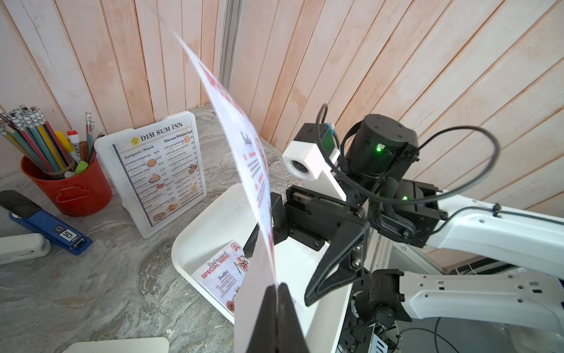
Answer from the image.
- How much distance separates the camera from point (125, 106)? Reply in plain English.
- Relative to the camera, point (125, 106) sits at a depth of 0.533 m.
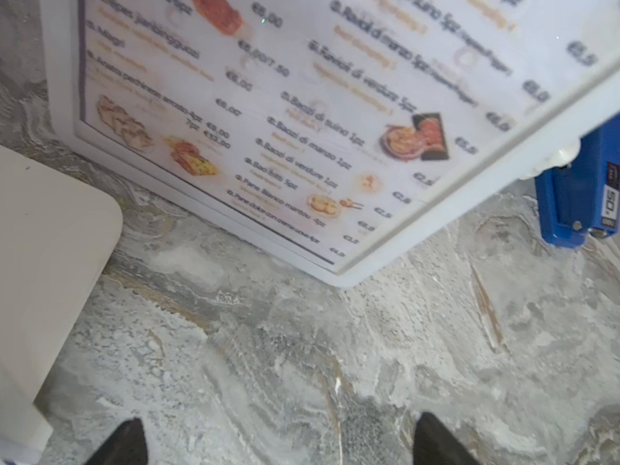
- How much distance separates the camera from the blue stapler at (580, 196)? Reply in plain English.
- Relative to the camera, the blue stapler at (580, 196) sits at a depth of 0.269 m.
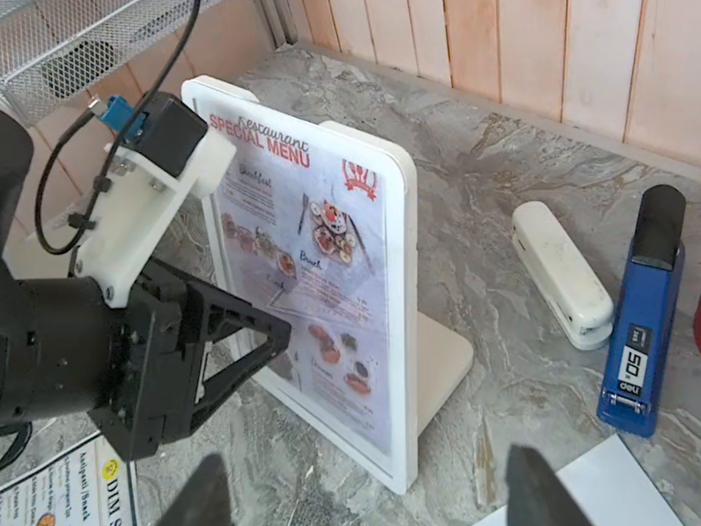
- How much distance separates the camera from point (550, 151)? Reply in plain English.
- Relative to the camera, point (550, 151) sits at a depth of 0.522 m.
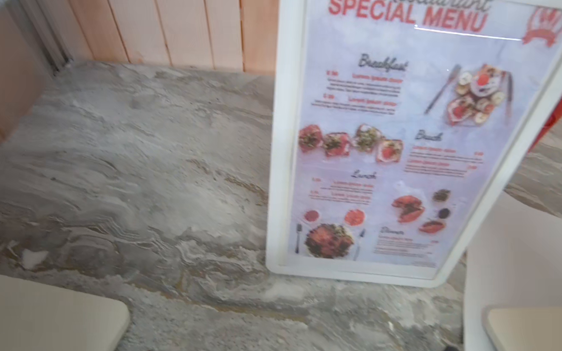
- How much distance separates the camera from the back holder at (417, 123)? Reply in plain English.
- Relative to the camera, the back holder at (417, 123) sits at a depth of 0.175 m.
